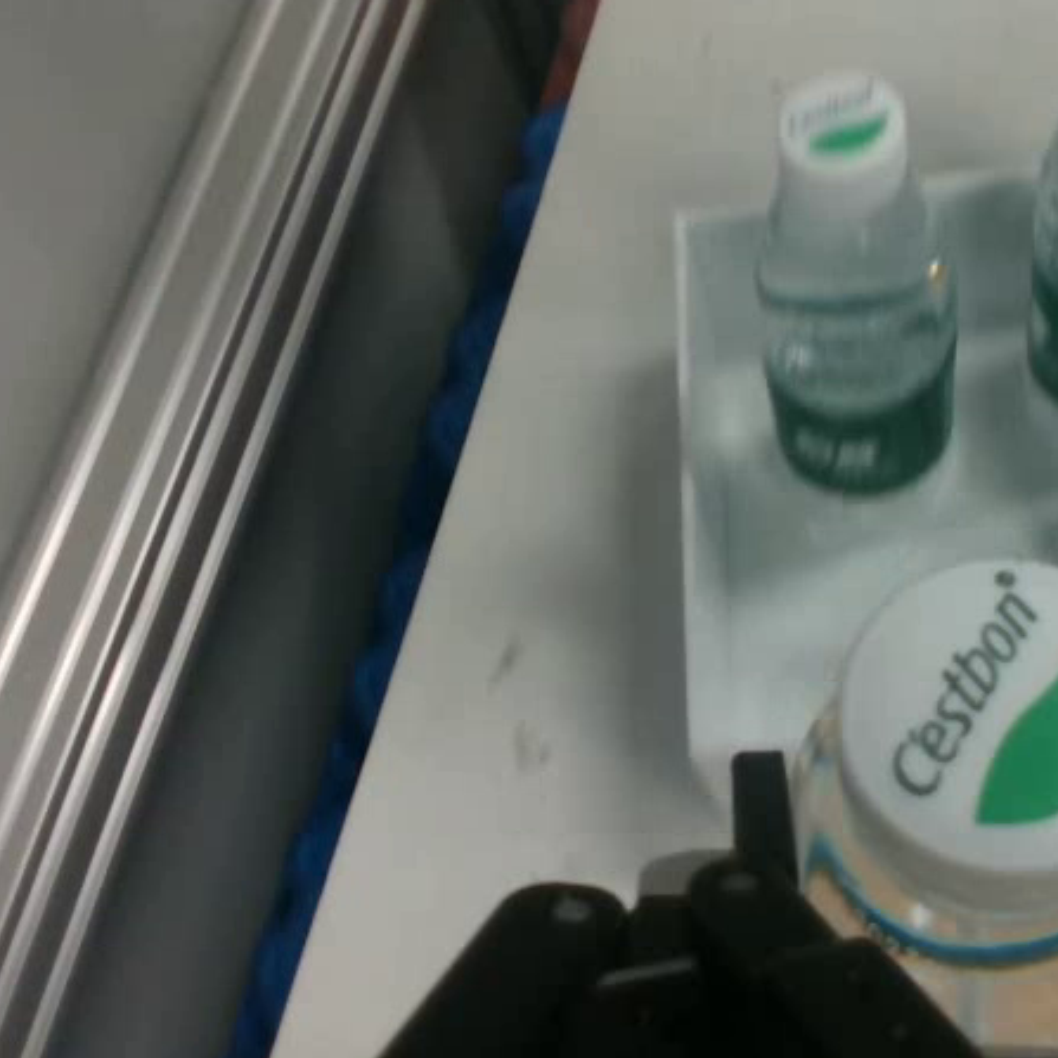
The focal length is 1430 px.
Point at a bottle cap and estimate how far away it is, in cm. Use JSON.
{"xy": [1009, 711], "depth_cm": 14.0}
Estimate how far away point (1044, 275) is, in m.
0.44
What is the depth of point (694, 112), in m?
0.62
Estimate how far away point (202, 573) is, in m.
0.65
